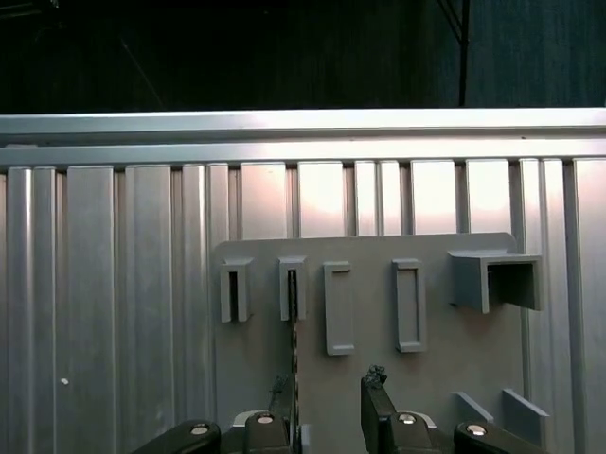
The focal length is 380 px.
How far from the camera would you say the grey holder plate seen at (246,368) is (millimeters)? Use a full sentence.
The estimated depth of the grey holder plate seen at (246,368) from the camera is 249 mm.
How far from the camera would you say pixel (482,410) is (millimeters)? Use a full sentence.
The estimated depth of pixel (482,410) from the camera is 227 mm.
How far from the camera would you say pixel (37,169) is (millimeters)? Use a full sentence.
The estimated depth of pixel (37,169) from the camera is 254 mm.
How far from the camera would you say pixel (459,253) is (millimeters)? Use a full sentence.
The estimated depth of pixel (459,253) from the camera is 252 mm.
